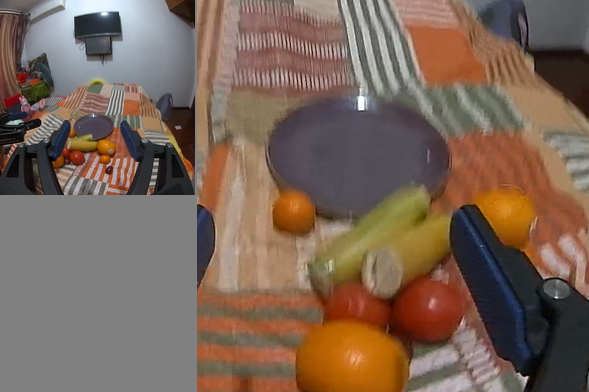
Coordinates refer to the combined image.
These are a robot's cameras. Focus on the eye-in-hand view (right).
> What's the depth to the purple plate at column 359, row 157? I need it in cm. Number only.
40.8
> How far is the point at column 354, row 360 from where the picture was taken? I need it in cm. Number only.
19.6
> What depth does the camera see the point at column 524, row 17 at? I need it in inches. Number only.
57.5
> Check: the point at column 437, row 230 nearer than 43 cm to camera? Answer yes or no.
Yes.
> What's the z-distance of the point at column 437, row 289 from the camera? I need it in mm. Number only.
258
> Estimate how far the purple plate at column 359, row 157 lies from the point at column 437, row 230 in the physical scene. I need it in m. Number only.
0.146
